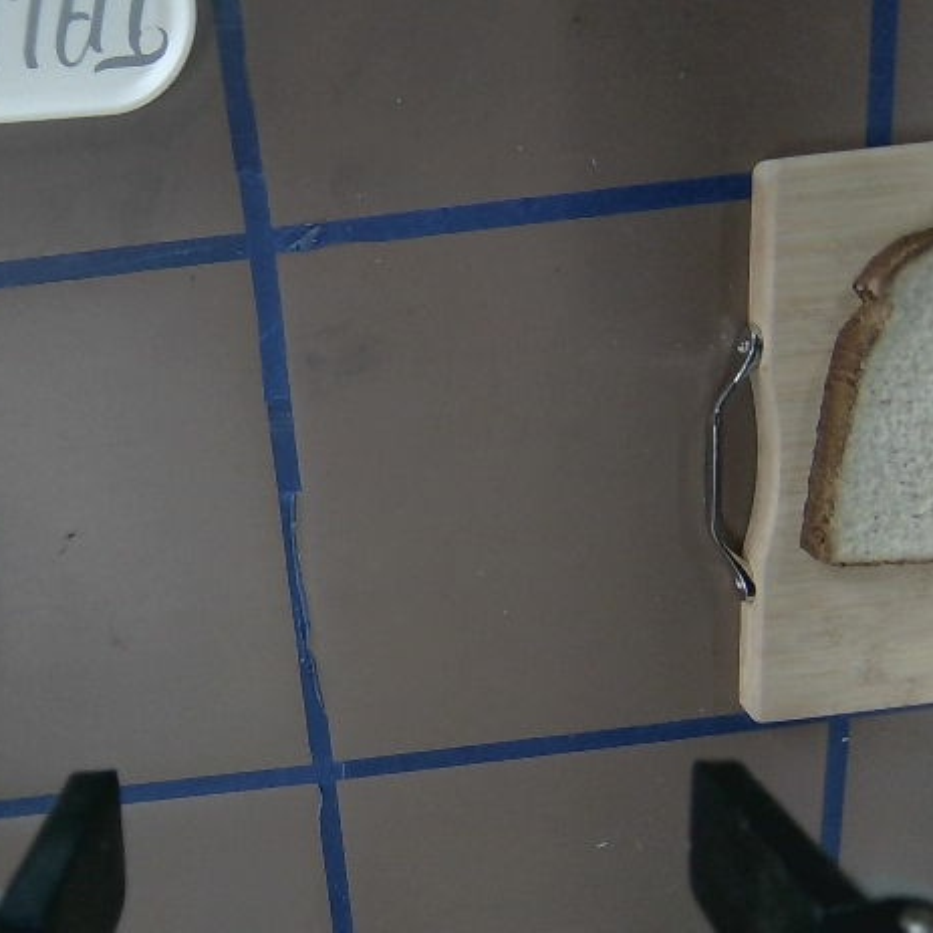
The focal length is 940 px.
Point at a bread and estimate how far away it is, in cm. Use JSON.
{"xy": [887, 500], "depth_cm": 36.8}
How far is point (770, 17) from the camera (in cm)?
33.9
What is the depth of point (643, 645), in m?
0.41
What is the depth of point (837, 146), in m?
0.35
